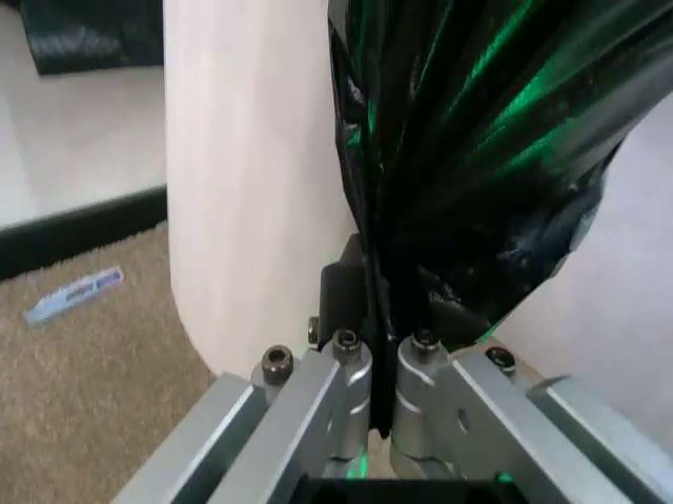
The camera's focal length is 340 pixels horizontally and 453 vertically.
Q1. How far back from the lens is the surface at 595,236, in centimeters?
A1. Approx. 54.6 centimeters

